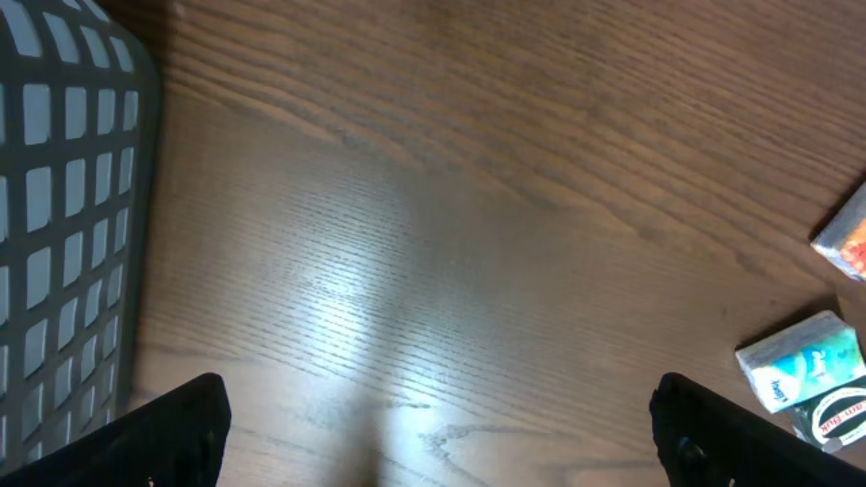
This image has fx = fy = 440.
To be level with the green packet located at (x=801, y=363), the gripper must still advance 0.183 metres.
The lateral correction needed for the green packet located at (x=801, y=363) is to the right.
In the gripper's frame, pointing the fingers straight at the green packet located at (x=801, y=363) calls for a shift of 0.275 metres to the right and 0.151 metres down.
